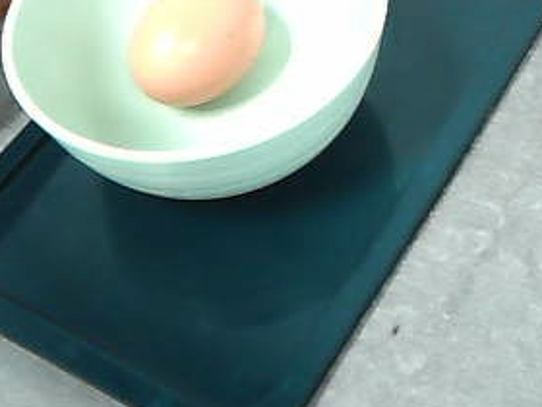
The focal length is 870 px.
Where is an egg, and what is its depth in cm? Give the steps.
Position in the image: (198, 37)
Endpoints: (156, 0), (237, 81)
Apparent size = √((237 − 156)² + (81 − 0)²) = 115 px
Physical size ≈ 4.3 cm
Depth = focal length × physical size ÷ apparent size = 870 × 4.3 ÷ 115 = 32.5 cm
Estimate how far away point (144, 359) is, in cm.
30.2
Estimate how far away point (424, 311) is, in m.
0.304
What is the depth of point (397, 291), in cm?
30.9
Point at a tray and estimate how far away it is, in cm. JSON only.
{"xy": [211, 313], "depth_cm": 30.9}
